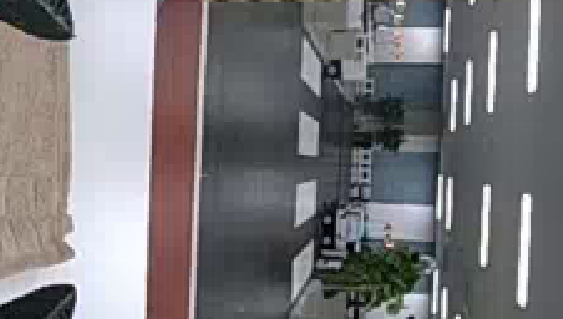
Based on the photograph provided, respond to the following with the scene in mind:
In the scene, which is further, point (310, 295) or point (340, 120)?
point (340, 120)

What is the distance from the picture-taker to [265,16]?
15.764 ft

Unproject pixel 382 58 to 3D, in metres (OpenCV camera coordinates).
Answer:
(2.259, -2.260, 12.119)

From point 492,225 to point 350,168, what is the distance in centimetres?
484.7

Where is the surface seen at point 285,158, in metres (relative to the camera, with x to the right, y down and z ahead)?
(0.041, -0.013, 5.900)

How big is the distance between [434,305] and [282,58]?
26.340 feet

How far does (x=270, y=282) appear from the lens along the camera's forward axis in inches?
210.23

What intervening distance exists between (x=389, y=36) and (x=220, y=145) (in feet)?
29.68

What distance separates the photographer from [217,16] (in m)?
3.52

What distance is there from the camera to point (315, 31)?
7353 mm

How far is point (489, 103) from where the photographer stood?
8.62 meters

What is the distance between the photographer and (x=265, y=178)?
197.69 inches

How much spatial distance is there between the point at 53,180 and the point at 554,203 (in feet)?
18.12

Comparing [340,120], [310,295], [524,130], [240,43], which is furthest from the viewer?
[340,120]

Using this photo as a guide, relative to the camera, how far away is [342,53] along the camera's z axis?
28.441ft

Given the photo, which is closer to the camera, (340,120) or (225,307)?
(225,307)

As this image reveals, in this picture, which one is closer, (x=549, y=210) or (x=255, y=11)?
(x=255, y=11)

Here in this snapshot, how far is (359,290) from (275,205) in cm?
387.2

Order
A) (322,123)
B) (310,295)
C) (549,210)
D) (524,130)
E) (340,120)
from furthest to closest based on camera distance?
(340,120), (322,123), (310,295), (524,130), (549,210)

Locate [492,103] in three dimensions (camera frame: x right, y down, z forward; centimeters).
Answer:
(330.0, -87.9, 846.1)

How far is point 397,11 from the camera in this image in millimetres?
11772

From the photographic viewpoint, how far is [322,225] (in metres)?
9.50

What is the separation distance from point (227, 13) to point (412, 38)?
887.9cm
